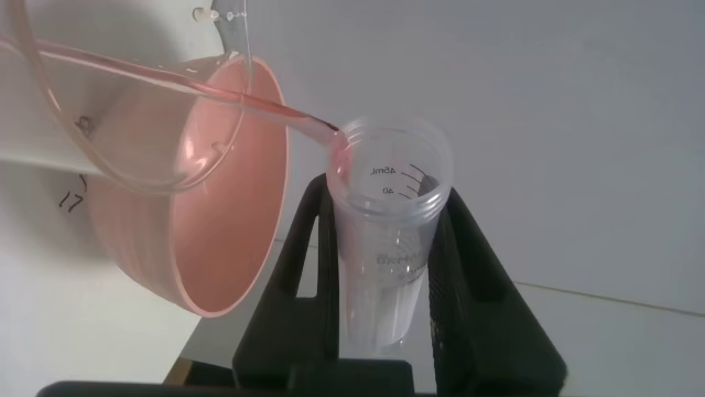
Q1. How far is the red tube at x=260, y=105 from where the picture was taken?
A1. Approx. 0.230 m

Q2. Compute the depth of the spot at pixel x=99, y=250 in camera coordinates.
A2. Approx. 0.201 m

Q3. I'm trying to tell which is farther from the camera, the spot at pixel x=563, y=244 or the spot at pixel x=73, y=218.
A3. The spot at pixel x=563, y=244

